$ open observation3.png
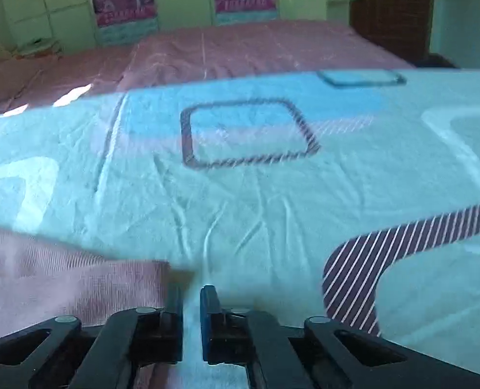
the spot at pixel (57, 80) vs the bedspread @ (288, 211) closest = the bedspread @ (288, 211)
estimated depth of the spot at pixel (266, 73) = 40.8 in
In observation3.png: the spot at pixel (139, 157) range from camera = 10.9 in
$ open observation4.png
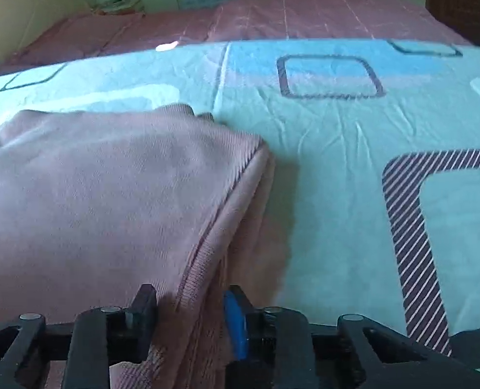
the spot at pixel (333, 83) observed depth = 13.9 in
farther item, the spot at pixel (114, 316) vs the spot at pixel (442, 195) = the spot at pixel (442, 195)
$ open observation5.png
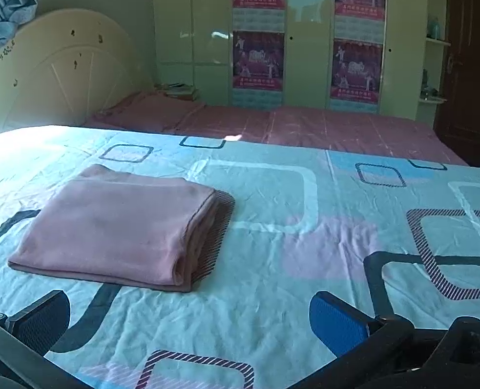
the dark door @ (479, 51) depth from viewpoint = 104.7 in
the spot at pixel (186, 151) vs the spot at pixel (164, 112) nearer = the spot at pixel (186, 151)
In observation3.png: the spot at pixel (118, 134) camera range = 12.1 in
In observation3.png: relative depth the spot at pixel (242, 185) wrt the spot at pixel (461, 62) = -88.3 in
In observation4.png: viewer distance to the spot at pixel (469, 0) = 88.0 in
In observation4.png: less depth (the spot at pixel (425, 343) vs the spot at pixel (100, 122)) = the spot at pixel (425, 343)
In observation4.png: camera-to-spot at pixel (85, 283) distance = 5.9 in
